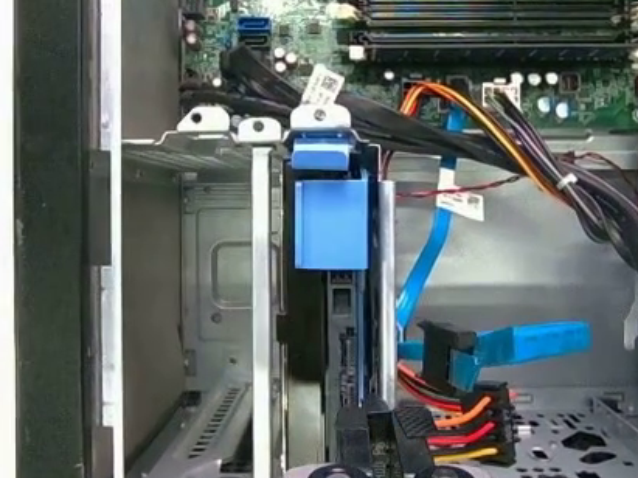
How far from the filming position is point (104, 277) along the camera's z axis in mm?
173

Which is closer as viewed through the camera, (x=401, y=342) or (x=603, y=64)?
(x=401, y=342)

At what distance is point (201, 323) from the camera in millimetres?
337

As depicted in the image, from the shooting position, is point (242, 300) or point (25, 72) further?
point (242, 300)

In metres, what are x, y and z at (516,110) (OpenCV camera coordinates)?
(0.089, -0.058, 0.272)

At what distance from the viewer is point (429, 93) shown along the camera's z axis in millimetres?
283

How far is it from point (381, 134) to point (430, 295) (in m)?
0.115

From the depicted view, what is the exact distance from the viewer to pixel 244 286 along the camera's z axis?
337 mm

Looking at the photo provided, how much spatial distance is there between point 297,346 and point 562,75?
0.209m

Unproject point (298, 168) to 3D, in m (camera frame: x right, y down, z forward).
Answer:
(-0.006, -0.021, 0.180)

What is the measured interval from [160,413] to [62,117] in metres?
0.150

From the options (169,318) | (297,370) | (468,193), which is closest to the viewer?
(297,370)

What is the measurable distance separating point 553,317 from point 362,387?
18.5 centimetres

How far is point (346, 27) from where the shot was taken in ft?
1.015

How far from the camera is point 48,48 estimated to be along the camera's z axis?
0.536ft

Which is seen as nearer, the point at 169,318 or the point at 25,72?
the point at 25,72

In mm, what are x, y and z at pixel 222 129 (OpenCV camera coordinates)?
(-28, -32, 178)

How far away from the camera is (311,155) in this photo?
6.86 inches

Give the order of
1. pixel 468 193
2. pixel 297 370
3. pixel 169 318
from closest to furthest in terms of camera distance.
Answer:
1. pixel 297 370
2. pixel 468 193
3. pixel 169 318

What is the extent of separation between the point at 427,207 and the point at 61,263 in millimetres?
213

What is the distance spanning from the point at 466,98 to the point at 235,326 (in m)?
0.170

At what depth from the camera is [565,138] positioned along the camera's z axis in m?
0.317

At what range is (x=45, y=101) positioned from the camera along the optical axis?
6.47 inches
